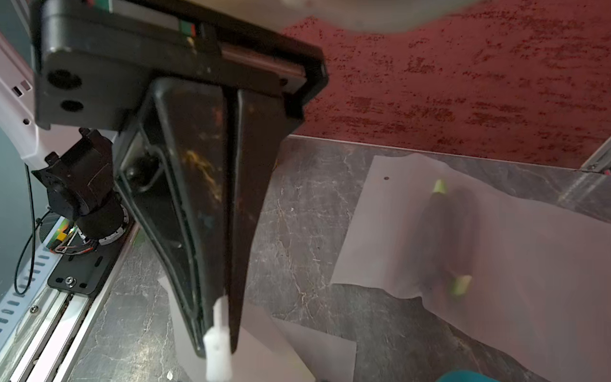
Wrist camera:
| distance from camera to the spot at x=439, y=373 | 372 millimeters |
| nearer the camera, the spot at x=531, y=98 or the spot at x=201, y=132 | The spot at x=201, y=132 |
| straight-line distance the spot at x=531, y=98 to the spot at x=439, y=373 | 443 millimeters |
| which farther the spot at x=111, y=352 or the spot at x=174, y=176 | The spot at x=111, y=352 |
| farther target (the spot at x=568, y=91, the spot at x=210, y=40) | The spot at x=568, y=91 |
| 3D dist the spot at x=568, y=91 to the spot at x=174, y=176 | 672 millimeters |
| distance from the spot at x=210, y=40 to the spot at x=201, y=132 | 29 millimeters |
